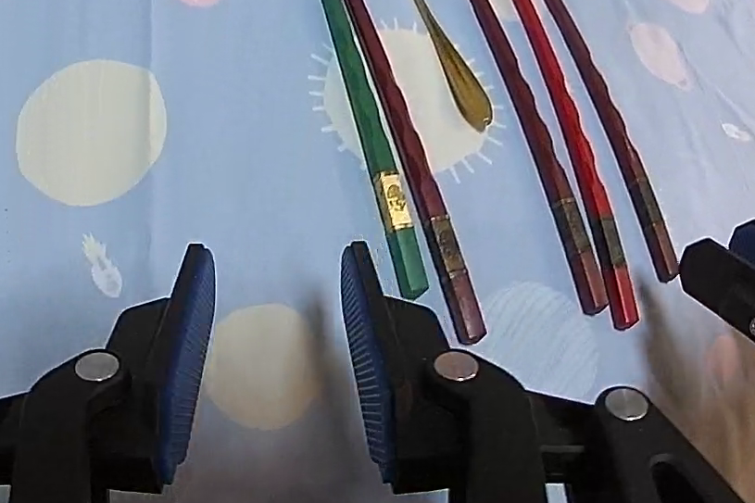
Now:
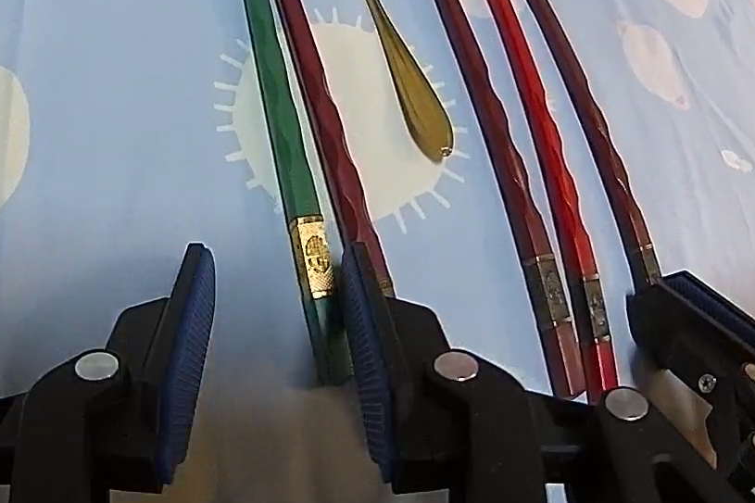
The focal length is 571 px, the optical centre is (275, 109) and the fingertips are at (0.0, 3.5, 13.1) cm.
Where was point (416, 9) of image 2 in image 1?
[459, 16]
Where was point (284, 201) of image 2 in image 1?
[368, 160]
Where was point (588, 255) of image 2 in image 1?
[605, 201]
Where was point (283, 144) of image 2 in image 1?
[364, 119]
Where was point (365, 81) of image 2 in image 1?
[422, 71]
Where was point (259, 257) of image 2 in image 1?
[351, 202]
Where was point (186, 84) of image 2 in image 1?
[286, 78]
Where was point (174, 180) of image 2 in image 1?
[281, 148]
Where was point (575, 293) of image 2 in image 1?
[595, 229]
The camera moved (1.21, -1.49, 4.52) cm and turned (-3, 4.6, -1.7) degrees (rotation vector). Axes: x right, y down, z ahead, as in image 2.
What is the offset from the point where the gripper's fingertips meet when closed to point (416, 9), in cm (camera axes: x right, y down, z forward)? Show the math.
In image 1: (459, 16)
Lens distortion: too large to triangulate
Estimated depth ≈ 17.9 cm
Right of the camera = (x - centre x) · depth / focal length = (416 - 275) · 17.9 / 571 = 4.4 cm
Down from the camera = (y - centre y) · depth / focal length = (9 - 109) · 17.9 / 571 = -3.1 cm
Offset = (right, down, depth) - fingertips = (4.4, -3.1, 17.9) - (0.0, 3.5, 13.1) = (4.4, -6.6, 4.8) cm
Between the fingers? no
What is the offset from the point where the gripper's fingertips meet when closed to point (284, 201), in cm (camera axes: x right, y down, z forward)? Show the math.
In image 1: (368, 160)
Lens distortion: small
Without the rotation = (368, 160) rotated by (3, -4.6, 1.7) degrees = (320, 132)
Disparity in y = 132 - 201 = -69 px
Pixels from centre = 132 - 109 = 23 px
Depth = (focal length · move down - pixels from centre · move ahead) / disparity = (571 · (-1.49) - 23 · 4.52) / (-69) = (-850.79 - 103.96) / (-69) = -954.75 / (-69) = 13.8 cm
Right of the camera = (x - centre x) · depth / focal length = (284 - 275) · 13.8 / 571 = 0.2 cm
Down from the camera = (y - centre y) · depth / focal length = (201 - 109) · 13.8 / 571 = 2.2 cm
Offset = (right, down, depth) - fingertips = (0.2, 2.2, 13.8) - (0.0, 3.5, 13.1) = (0.2, -1.3, 0.7) cm
Between the fingers? maybe
